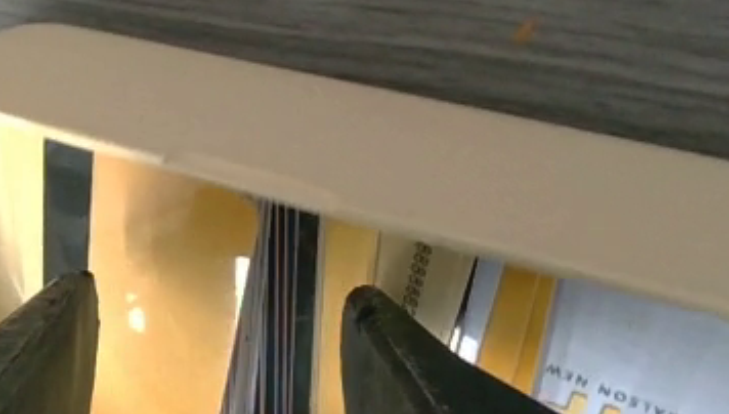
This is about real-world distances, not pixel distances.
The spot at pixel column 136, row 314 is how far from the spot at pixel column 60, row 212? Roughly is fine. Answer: ~1 inch
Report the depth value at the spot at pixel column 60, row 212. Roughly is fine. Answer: ~6 inches
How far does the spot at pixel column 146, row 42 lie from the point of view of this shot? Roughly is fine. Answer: ~6 inches
